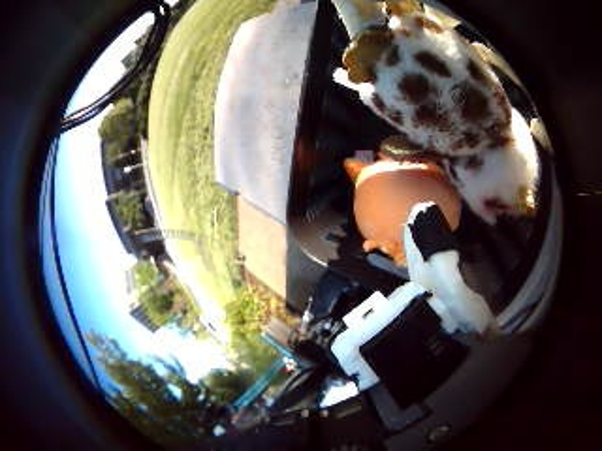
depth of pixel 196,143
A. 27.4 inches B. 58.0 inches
B
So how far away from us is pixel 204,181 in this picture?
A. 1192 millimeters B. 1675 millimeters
B
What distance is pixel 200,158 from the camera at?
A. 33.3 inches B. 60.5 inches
B
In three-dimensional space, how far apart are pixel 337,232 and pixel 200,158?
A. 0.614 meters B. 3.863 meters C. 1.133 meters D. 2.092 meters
D
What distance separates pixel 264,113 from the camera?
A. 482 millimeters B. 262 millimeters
B
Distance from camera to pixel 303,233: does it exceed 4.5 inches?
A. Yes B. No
A
